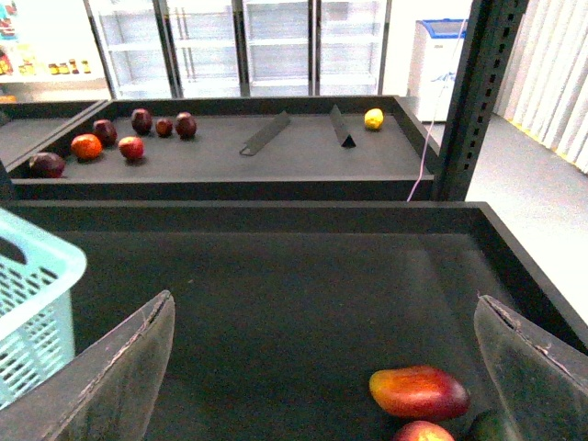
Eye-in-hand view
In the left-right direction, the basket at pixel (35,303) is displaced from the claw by 239 millimeters to the left.
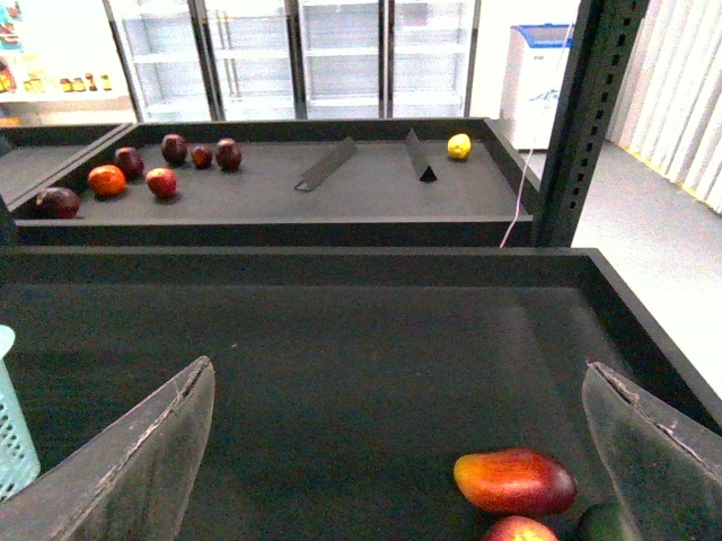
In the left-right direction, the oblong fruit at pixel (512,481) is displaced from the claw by 147 millimeters to the right.
